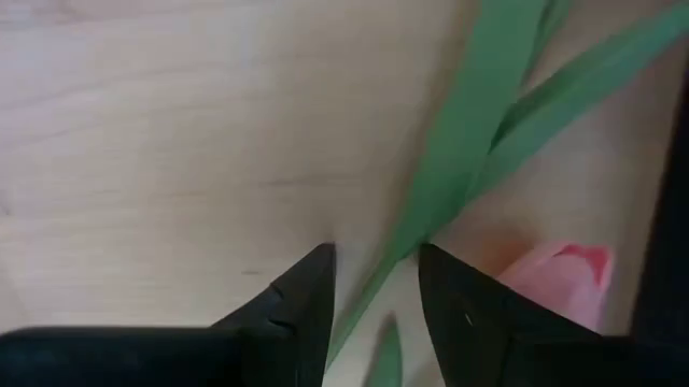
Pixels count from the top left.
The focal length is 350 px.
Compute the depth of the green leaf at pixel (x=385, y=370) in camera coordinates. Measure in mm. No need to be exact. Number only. 132
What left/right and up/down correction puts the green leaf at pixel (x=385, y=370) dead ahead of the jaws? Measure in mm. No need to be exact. 5 to the right / 53 down
